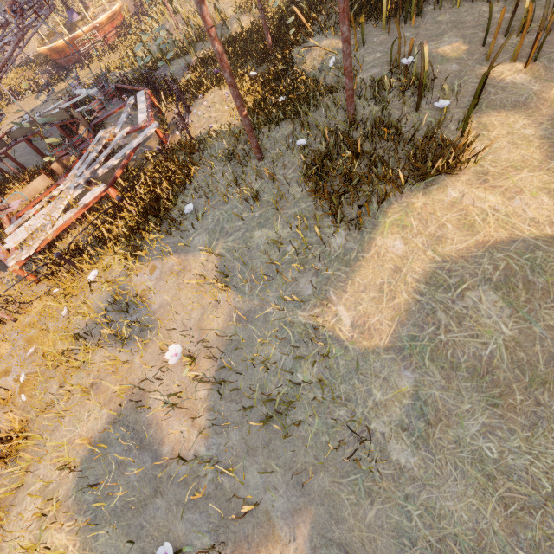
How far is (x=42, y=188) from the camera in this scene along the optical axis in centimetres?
877

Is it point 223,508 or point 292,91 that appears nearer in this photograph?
point 223,508

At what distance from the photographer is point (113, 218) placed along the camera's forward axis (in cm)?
736

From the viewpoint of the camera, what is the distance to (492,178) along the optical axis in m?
4.36

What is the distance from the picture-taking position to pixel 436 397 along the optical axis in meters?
3.23

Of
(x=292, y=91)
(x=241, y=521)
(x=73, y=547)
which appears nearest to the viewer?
(x=241, y=521)

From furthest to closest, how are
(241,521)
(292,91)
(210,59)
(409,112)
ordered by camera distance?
(210,59), (292,91), (409,112), (241,521)

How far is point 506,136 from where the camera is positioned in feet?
15.5

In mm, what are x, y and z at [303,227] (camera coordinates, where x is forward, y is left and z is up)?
(4738, -452, 851)

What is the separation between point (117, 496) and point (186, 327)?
2.59 m

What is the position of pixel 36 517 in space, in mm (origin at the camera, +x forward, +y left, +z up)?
(3777, 3276, -3276)

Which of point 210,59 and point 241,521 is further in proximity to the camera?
point 210,59

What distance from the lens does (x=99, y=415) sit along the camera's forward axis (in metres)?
4.74

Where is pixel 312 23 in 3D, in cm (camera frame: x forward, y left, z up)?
(909, -118, 831)

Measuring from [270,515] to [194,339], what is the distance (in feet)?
9.20

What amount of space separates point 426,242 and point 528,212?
4.60 feet

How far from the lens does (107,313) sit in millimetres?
5938

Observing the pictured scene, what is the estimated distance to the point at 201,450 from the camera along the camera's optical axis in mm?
4055

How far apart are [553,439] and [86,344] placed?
696 centimetres

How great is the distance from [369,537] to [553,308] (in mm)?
3295

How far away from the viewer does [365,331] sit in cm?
388

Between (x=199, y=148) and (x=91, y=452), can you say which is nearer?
(x=91, y=452)

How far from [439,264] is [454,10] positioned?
8269mm
